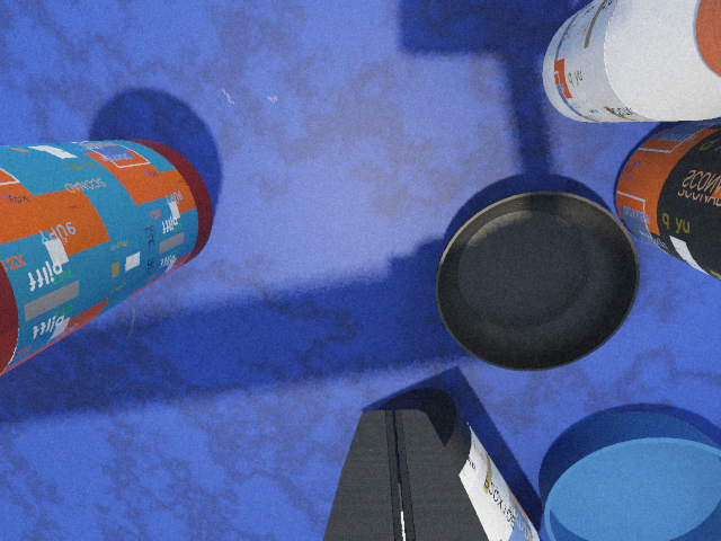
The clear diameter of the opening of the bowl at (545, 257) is 0.080 m.
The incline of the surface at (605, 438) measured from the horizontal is 83 degrees.
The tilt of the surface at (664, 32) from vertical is 25 degrees.
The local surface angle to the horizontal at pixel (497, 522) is 51 degrees.
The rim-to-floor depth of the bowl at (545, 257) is 0.020 m.
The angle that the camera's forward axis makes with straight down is 21 degrees.
